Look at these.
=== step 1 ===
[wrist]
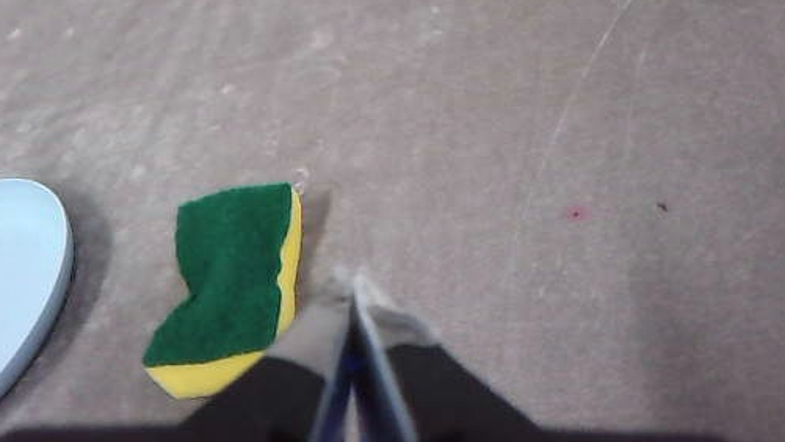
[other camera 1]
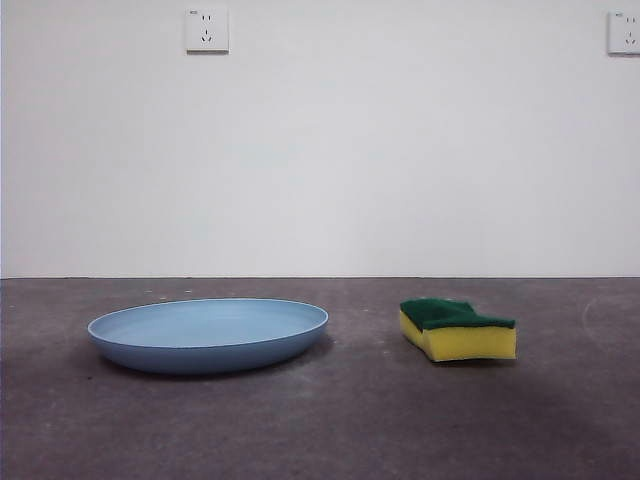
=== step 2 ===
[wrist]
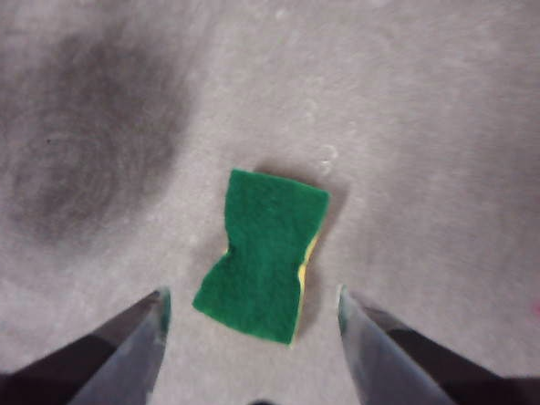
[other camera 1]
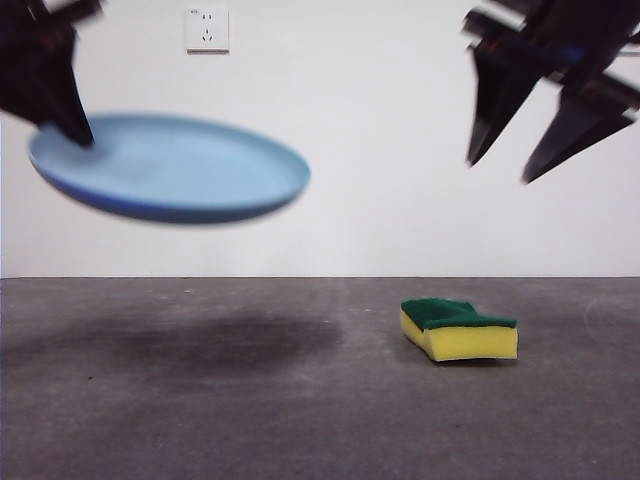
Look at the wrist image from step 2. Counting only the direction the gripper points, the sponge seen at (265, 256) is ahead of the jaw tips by 12cm.
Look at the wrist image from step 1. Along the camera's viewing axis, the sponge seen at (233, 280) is 34cm out.
